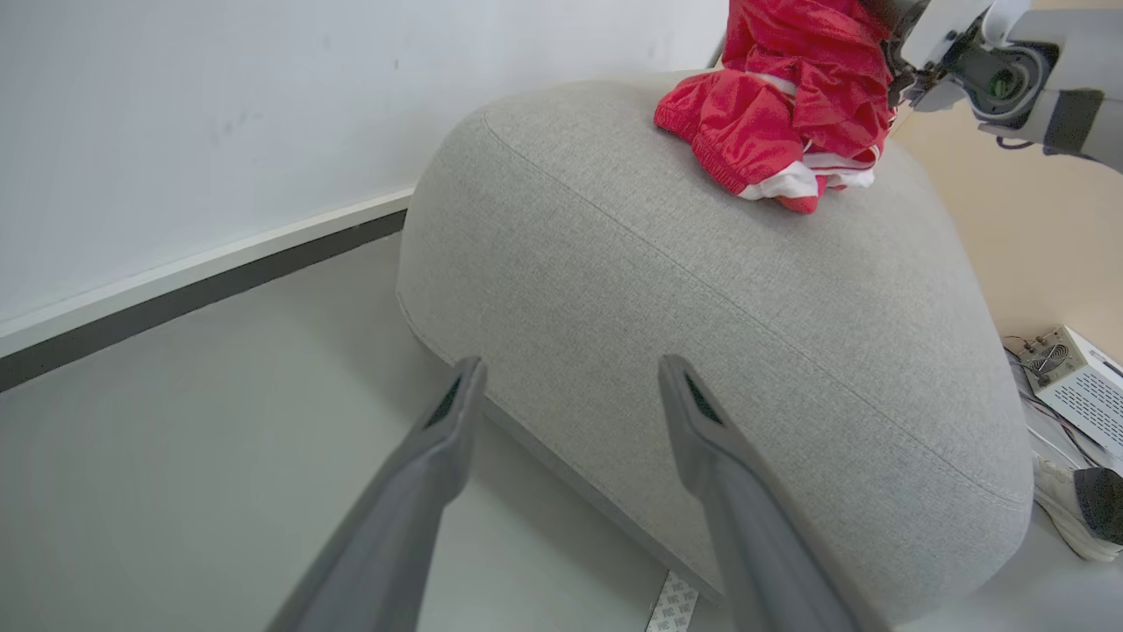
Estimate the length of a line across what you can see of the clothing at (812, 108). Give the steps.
Real size ≈ 15.4 cm
Endpoints: (725, 47), (879, 155)
Size in pixels = sqrt((879 - 725)^2 + (155 - 47)^2) = 188 px
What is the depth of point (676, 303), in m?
0.293
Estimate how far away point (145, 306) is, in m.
0.433
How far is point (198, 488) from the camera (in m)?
0.377
